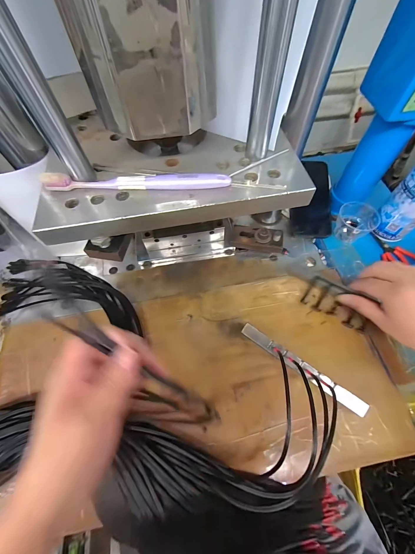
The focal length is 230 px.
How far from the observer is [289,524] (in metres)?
0.31

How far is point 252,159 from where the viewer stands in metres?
0.26

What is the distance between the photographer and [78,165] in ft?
0.74

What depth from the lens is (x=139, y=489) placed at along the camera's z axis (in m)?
0.25

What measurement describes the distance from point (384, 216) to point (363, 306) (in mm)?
186

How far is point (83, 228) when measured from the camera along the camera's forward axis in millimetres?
222

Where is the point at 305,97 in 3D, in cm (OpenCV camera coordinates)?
(11.5, -21.0, 26.9)

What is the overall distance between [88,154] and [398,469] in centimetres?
90.5

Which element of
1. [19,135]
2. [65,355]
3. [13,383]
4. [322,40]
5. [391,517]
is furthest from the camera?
[391,517]

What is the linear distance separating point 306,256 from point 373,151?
0.603 feet

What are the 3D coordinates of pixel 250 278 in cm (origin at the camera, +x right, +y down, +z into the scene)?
(7.4, 0.3, 39.4)

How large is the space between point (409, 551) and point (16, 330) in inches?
35.40

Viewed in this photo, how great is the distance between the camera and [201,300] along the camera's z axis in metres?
0.38

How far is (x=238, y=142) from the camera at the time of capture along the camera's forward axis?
26.7cm

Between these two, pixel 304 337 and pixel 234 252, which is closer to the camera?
pixel 304 337

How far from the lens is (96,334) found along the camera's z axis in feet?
0.69

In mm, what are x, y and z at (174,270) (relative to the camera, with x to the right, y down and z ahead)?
(-58, -12, 404)

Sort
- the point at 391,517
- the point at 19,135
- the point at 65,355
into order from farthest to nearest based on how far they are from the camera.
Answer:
the point at 391,517, the point at 19,135, the point at 65,355

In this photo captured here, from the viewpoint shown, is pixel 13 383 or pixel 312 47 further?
pixel 13 383

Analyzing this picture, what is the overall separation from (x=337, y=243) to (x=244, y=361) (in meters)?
0.28

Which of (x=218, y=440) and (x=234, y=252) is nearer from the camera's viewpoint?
(x=218, y=440)

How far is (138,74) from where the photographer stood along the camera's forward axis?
0.551ft

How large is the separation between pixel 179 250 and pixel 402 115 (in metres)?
0.35
